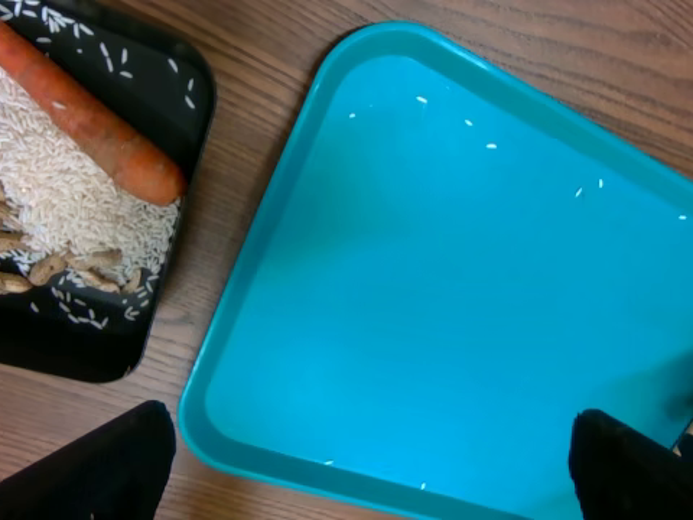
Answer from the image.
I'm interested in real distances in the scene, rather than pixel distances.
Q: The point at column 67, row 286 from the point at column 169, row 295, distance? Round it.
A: 6 cm.
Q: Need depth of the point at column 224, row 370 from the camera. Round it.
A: 31 cm.
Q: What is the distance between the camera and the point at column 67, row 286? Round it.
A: 28 cm.
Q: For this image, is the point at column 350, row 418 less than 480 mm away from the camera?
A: Yep.
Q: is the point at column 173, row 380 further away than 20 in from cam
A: Nope.
